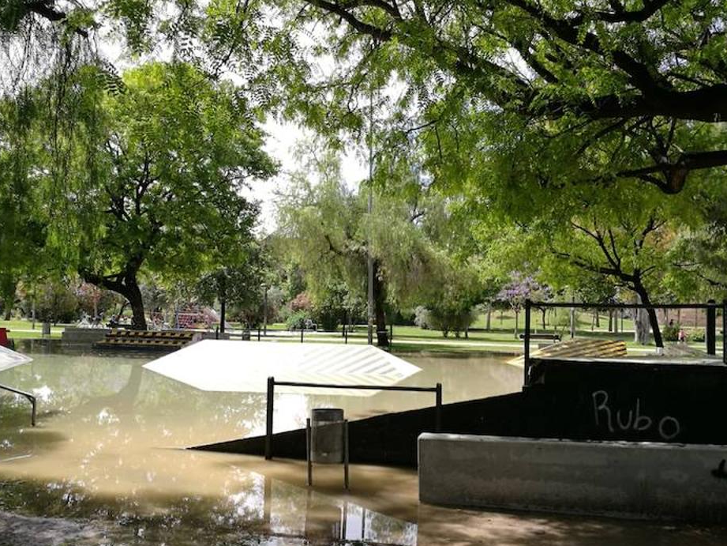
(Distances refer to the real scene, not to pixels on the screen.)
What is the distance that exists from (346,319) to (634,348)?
1794 cm

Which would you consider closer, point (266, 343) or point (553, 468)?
point (553, 468)

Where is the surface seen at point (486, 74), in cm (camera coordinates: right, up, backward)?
(139, 224, -842)

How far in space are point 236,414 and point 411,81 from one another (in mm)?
8136

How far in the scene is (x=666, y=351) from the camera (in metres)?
11.8

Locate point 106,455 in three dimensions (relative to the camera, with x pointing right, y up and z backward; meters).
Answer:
(-3.52, -2.51, -10.27)

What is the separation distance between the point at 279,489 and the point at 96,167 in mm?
4158

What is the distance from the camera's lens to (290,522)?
23.0 feet

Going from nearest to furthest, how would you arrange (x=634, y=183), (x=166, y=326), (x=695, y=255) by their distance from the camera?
(x=634, y=183)
(x=695, y=255)
(x=166, y=326)

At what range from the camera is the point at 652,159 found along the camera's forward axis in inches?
450

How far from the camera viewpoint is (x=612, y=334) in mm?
53051

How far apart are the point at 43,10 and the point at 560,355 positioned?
61.8ft

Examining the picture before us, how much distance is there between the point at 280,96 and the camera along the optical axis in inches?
410

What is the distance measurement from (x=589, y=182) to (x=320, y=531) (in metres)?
6.49

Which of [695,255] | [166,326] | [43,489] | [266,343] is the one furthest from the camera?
[166,326]

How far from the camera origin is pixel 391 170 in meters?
11.3

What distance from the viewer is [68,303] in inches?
2092

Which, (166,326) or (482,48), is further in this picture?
(166,326)

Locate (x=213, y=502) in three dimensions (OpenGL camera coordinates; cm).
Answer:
(-156, -239, -775)

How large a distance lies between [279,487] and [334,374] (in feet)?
14.7

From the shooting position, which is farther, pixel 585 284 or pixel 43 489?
pixel 585 284

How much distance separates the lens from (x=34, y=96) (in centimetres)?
756

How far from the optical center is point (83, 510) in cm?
730
